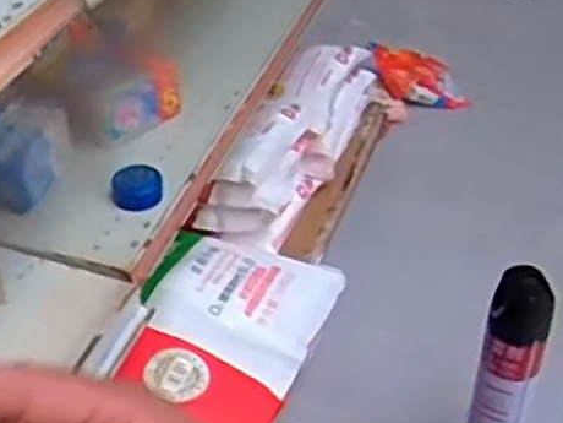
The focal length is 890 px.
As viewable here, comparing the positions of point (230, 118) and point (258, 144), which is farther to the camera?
point (258, 144)

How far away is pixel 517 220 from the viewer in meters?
1.77

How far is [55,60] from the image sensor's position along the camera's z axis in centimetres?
95.5

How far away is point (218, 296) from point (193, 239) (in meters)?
0.13

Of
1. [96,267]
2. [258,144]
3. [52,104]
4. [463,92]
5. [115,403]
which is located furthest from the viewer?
[463,92]

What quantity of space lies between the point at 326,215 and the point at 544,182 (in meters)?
0.60

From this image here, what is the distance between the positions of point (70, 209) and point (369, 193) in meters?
0.89

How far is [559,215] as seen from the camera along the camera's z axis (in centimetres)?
180.8

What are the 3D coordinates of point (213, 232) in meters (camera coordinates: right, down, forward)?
(-0.098, 0.030, 1.269)

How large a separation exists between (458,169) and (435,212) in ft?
0.41

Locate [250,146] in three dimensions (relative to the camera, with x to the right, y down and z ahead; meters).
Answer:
(-0.047, -0.093, 1.296)

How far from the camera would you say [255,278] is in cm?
120.1

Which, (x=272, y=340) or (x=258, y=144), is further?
(x=258, y=144)

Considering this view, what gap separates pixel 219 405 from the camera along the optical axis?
40.97 inches

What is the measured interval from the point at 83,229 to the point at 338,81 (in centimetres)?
75.7

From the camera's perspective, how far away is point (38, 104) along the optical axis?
37.24 inches

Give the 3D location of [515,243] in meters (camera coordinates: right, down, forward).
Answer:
(0.436, 0.061, 1.747)

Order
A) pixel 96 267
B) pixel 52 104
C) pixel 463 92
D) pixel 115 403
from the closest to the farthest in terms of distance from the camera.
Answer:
1. pixel 115 403
2. pixel 96 267
3. pixel 52 104
4. pixel 463 92

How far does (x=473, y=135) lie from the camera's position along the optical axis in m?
1.86

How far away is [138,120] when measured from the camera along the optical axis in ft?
3.28

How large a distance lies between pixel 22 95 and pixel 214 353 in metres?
0.39

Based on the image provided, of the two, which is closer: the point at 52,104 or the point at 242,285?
the point at 52,104

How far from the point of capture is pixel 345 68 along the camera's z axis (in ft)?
5.11
